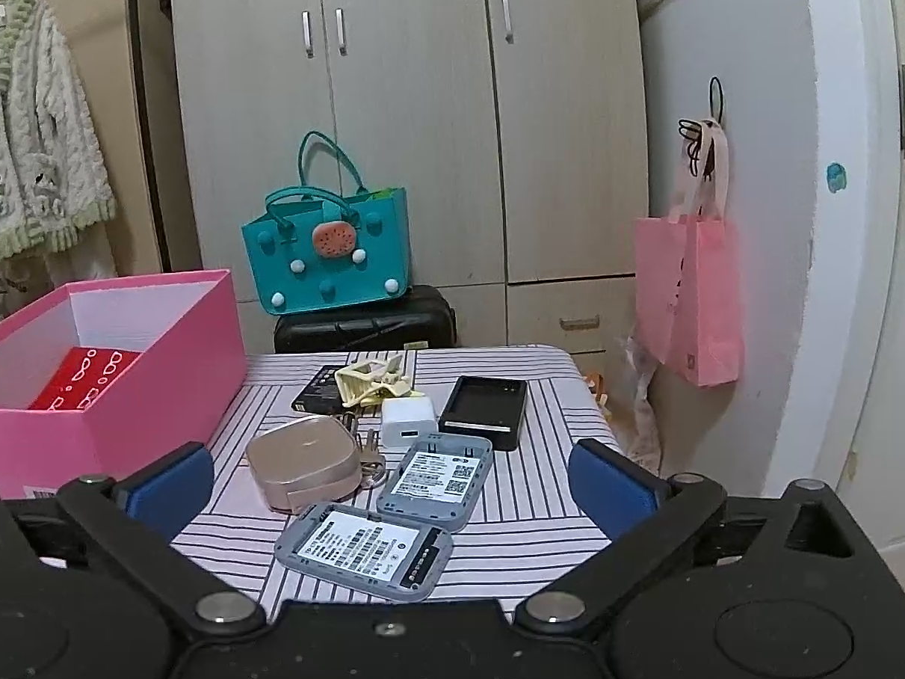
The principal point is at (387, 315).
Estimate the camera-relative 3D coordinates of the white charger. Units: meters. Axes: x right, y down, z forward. (0.013, 0.076, 0.420)
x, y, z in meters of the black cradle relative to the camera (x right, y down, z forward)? (0.079, 0.071, 0.438)
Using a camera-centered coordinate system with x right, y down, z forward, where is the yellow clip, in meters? (-0.014, 0.049, 0.459)
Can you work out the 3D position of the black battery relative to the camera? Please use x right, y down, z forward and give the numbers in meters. (-0.062, 0.063, 0.496)
